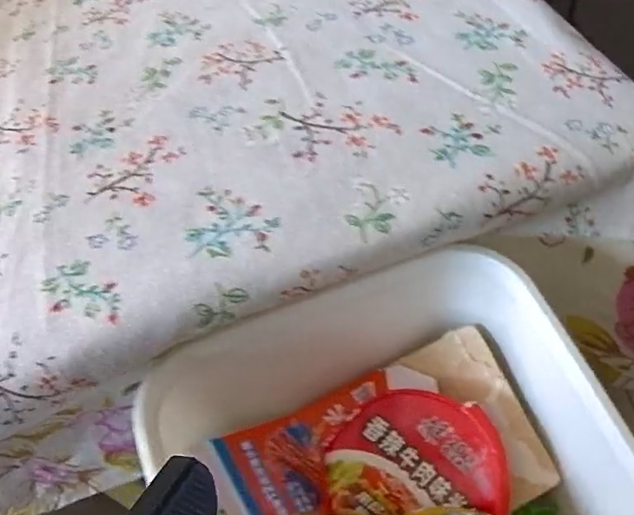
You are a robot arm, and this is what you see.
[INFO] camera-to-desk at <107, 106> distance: 380 millimetres
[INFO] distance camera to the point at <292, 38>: 399 millimetres
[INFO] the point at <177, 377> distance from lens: 326 millimetres
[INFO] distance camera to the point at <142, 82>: 390 millimetres
